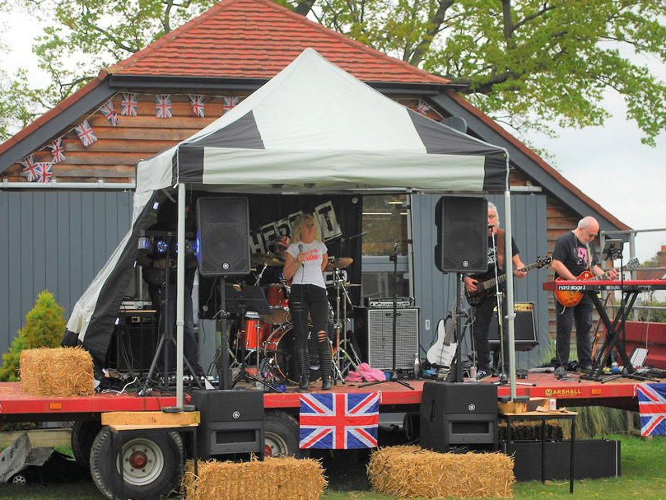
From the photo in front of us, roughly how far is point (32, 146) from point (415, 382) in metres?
5.55

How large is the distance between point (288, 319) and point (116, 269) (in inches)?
82.0

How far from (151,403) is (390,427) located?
3.28m

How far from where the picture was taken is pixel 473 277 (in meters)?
8.75

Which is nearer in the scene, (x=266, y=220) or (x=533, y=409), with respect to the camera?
(x=533, y=409)

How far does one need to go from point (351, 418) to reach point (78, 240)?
17.1ft

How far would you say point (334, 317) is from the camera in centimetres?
950

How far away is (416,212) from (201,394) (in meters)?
5.57

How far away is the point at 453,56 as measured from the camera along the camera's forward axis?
21149 millimetres

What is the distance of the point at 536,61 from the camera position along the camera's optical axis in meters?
20.2

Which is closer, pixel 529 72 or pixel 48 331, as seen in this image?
pixel 48 331

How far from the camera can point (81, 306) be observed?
7.98m

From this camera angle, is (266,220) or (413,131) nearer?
(413,131)

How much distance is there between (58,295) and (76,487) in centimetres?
370

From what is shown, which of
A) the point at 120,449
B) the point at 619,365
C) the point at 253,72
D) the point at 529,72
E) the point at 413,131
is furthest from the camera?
the point at 529,72

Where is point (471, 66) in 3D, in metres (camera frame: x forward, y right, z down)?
(21.25, 3.16, -4.20)

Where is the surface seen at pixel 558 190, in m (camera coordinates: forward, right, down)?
(12.18, 2.95, -0.78)

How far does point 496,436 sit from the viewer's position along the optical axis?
7.38 metres

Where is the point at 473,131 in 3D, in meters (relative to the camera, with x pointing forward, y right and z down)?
(11.94, 1.81, -1.52)

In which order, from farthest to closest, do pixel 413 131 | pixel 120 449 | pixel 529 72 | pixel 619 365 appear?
pixel 529 72 → pixel 619 365 → pixel 413 131 → pixel 120 449

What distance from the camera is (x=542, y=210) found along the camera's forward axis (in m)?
12.2

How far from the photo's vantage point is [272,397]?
7.30 metres

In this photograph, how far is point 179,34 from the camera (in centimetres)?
1227
